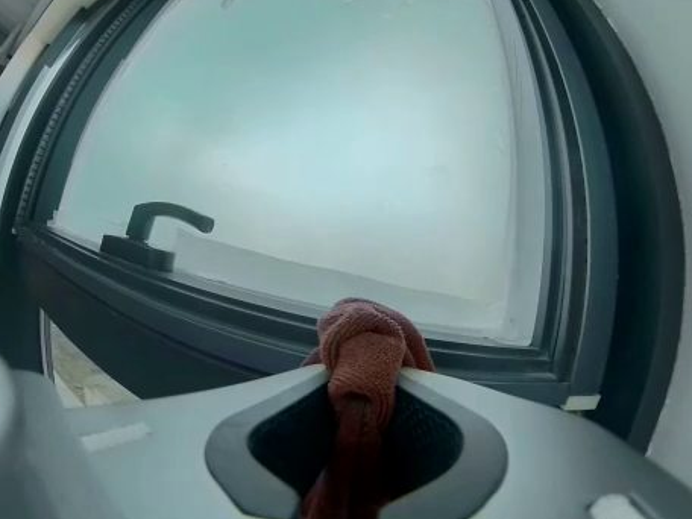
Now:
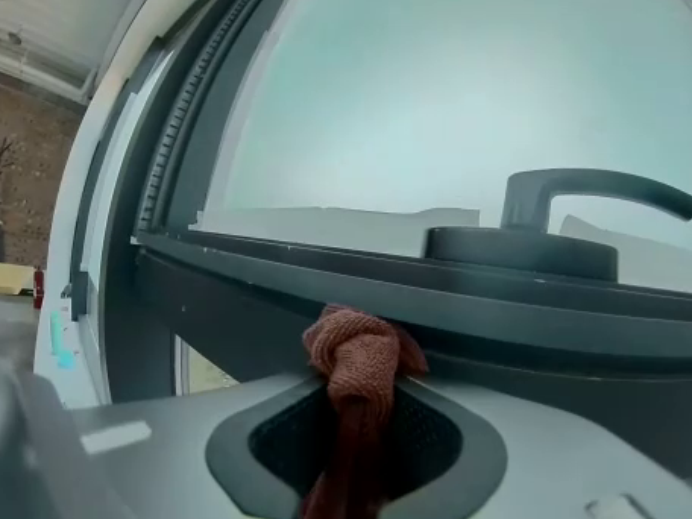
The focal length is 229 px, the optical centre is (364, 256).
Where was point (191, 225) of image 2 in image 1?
[49, 221]
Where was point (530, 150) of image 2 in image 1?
[177, 184]
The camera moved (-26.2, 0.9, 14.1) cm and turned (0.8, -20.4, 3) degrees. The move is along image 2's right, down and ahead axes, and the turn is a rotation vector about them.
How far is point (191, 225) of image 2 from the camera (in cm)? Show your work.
In image 1: (49, 221)
Lens distortion: too large to triangulate
Depth ≈ 28.6 cm
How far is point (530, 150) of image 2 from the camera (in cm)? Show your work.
In image 1: (177, 184)
Lens distortion: too large to triangulate
Depth ≈ 14.5 cm
